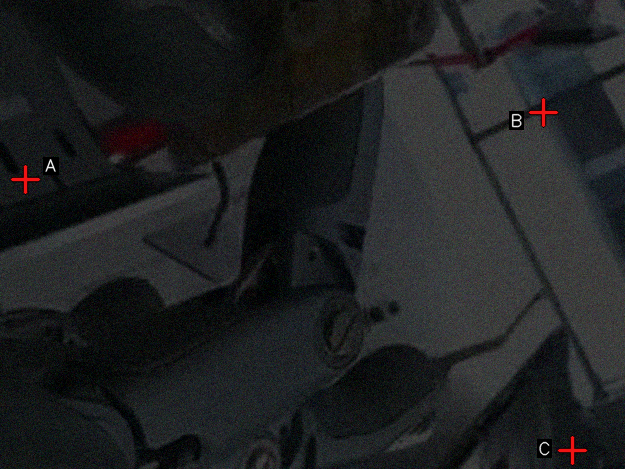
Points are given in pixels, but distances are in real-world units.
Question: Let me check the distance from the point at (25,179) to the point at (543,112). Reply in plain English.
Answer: Just about 432 centimeters.

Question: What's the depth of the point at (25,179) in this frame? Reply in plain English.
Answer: I'd say 110 centimeters.

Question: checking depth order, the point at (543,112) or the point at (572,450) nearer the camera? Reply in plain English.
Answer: The point at (572,450) is closer to the camera.

